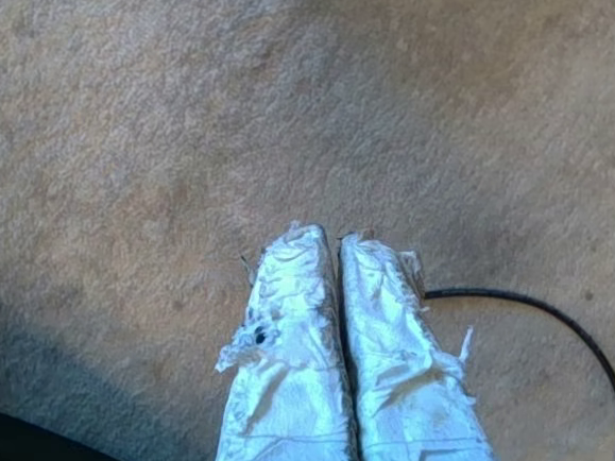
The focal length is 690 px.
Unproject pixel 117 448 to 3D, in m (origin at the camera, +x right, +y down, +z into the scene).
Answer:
(-0.149, 0.171, 0.514)

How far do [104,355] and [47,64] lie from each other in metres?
0.207

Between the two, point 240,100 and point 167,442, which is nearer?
point 240,100

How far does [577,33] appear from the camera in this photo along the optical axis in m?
0.451

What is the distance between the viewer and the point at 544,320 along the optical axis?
1.635 feet

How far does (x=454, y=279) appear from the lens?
48.9 centimetres

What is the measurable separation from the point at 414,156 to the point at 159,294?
0.664ft

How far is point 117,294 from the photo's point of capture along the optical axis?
48.5 centimetres

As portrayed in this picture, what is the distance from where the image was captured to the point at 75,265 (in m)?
0.479

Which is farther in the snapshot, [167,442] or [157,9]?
[167,442]

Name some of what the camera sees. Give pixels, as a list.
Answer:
- cable [611,372]

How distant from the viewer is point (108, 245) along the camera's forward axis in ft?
1.562

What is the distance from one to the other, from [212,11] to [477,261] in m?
0.244

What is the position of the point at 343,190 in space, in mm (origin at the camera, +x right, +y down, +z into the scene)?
(24, -26, 471)

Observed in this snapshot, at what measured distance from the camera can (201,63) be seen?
1.470 ft

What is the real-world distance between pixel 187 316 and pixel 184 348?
27 millimetres

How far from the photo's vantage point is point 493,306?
1.622 ft
